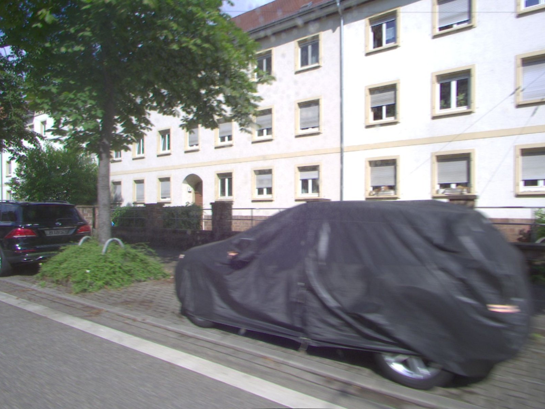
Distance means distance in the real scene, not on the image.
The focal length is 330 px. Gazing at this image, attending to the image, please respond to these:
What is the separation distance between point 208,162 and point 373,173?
10000mm

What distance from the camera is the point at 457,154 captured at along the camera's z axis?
12.4 metres

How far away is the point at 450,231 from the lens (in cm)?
291

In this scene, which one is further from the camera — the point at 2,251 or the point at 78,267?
the point at 2,251

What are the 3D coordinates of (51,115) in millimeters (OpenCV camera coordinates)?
(-4590, -1779, 7298)

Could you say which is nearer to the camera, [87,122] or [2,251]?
[87,122]

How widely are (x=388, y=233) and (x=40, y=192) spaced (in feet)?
84.5

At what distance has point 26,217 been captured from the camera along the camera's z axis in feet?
26.9

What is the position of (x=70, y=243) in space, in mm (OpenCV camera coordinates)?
(-4583, 860, 7900)

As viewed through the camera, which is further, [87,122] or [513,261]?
[87,122]

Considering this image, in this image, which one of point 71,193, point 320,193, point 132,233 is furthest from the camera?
point 71,193

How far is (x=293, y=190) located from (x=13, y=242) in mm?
11143

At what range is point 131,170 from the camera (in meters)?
24.6

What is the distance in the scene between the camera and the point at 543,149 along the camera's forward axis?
10.9 metres

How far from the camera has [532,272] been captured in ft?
20.1

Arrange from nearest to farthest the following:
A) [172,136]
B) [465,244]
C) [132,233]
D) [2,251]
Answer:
1. [465,244]
2. [2,251]
3. [132,233]
4. [172,136]

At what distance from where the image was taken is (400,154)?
13.5 meters

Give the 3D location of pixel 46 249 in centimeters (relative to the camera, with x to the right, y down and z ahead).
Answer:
(-538, 104, 831)

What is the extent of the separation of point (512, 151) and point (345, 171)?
6.30m

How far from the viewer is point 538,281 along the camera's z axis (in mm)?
6033

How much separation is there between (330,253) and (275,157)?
14044 millimetres

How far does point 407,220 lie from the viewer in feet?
10.4

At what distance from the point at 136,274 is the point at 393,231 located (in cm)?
601
